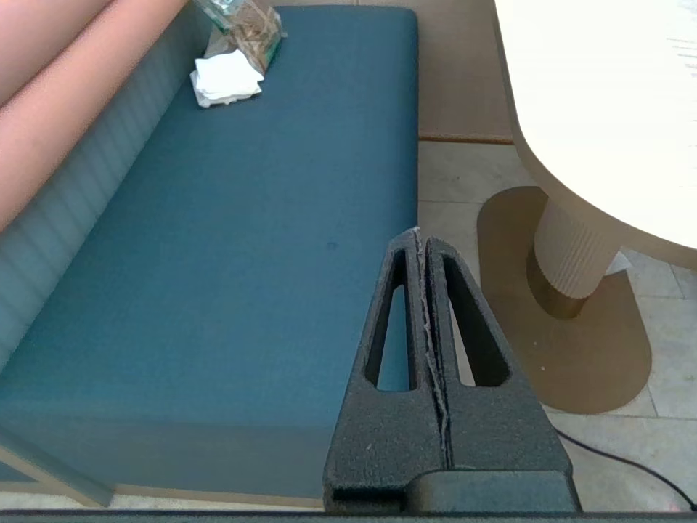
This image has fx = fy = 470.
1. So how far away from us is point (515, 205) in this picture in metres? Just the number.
1.354
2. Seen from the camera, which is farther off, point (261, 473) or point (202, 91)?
point (202, 91)
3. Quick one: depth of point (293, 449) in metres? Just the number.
0.629
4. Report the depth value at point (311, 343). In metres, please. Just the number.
0.621
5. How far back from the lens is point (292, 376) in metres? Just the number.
0.593
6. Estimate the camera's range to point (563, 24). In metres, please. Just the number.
0.537
